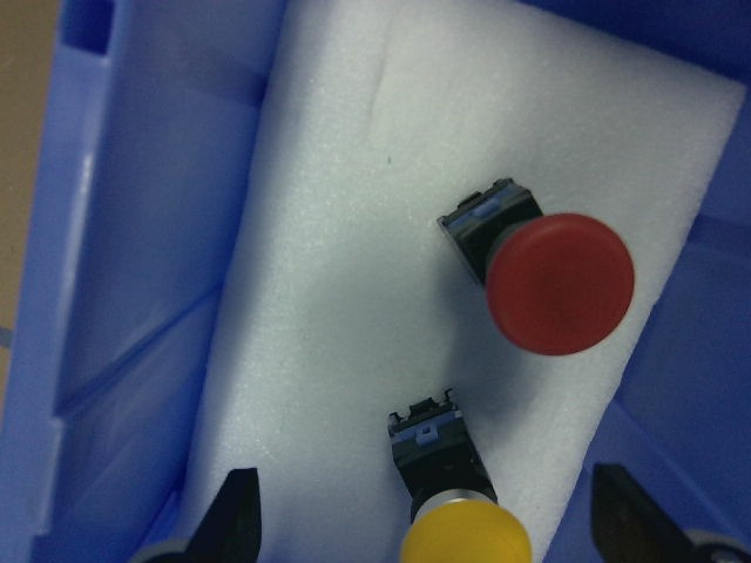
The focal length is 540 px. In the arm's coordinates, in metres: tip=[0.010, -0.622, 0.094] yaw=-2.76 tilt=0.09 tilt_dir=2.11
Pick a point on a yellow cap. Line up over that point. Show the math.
Yellow cap: at (465, 530)
Spot straight below the gripper: (406, 386)
Offset right in the picture ≈ 0.012 m
Offset up in the picture ≈ -0.012 m
Picture right, in the arm's axes = (cos(yaw), sin(yaw)) = (cos(-2.76), sin(-2.76)) = (-0.928, -0.372)
Picture up, in the arm's axes = (-sin(yaw), cos(yaw)) = (0.372, -0.928)
Move = offset right · picture right + offset up · picture up = 0.012 · (-0.928, -0.372) + (-0.012) · (0.372, -0.928) = (-0.016, 0.007) m
Target = tip + move = (0.010, -0.622) + (-0.016, 0.007) = (-0.006, -0.615) m
Length of the move = √((-0.016)² + 0.007²) = 0.017 m
Already lined up (within 0.02 m)? 0.017 < 0.02, so yes
